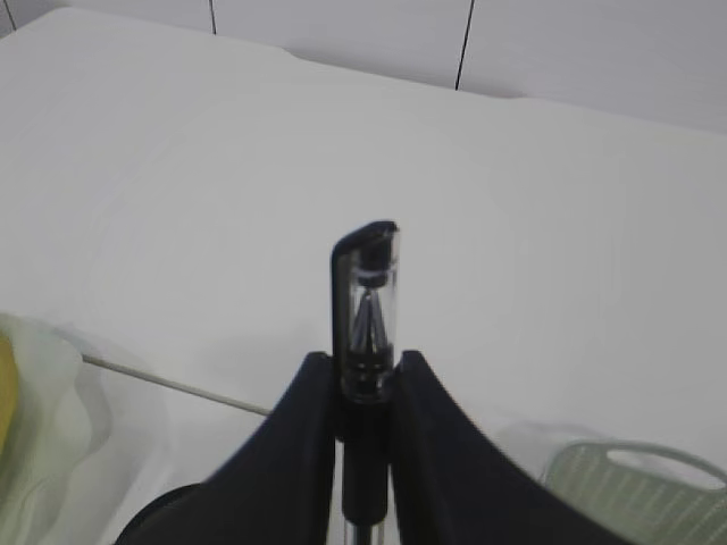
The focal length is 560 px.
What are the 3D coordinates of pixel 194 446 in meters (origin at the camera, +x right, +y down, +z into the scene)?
(-0.127, 0.145, 0.417)

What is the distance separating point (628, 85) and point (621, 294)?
0.354 metres

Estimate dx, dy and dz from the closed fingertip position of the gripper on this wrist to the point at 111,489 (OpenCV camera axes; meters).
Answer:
(-0.175, 0.141, 0.270)

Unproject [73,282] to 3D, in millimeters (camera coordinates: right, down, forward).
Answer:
(-274, 29, 527)

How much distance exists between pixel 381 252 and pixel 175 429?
380 mm

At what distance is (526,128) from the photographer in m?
0.751

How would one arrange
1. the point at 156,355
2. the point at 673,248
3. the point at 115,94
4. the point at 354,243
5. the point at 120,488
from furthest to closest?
the point at 115,94 > the point at 673,248 > the point at 156,355 > the point at 120,488 > the point at 354,243

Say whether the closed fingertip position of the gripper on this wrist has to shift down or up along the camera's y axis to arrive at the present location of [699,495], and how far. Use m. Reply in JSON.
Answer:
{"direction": "down", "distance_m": 0.122}

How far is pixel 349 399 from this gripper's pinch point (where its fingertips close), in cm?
1.1

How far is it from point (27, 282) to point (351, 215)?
1.046 ft

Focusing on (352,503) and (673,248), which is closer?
(352,503)

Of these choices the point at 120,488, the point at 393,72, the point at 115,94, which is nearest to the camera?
the point at 120,488

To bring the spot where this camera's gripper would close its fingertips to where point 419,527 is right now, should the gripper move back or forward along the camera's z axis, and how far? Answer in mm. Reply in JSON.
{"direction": "back", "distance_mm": 38}

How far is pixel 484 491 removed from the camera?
0.070 m

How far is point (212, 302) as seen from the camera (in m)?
0.516

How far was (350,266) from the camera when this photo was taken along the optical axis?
0.336ft

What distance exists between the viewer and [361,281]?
10.3cm

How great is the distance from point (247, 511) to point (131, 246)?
545mm

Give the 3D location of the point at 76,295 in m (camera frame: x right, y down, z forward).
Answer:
(-0.264, 0.041, 0.515)

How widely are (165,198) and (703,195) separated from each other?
0.623m

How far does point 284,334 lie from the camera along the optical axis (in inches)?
19.44

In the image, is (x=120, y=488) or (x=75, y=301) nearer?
(x=120, y=488)

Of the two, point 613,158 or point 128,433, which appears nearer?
point 128,433

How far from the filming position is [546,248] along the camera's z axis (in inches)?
23.20

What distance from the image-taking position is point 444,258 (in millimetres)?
571

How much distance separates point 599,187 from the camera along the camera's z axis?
667mm

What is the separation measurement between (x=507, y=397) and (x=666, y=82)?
0.524 m
